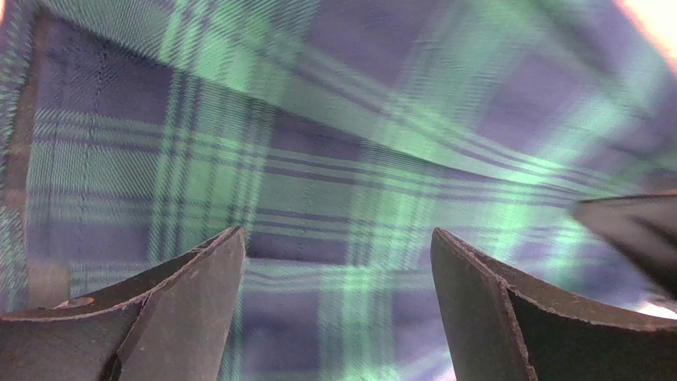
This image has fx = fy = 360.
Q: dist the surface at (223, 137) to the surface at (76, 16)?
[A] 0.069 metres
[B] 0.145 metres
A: [A]
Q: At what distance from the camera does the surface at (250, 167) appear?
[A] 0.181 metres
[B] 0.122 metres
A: [A]
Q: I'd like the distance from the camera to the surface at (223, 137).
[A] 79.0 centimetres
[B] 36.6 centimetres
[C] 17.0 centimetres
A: [C]
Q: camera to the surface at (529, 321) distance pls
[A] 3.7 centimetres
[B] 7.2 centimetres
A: [B]
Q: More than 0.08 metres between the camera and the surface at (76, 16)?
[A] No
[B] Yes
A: [B]
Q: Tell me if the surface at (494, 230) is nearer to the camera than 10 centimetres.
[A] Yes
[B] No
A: [B]
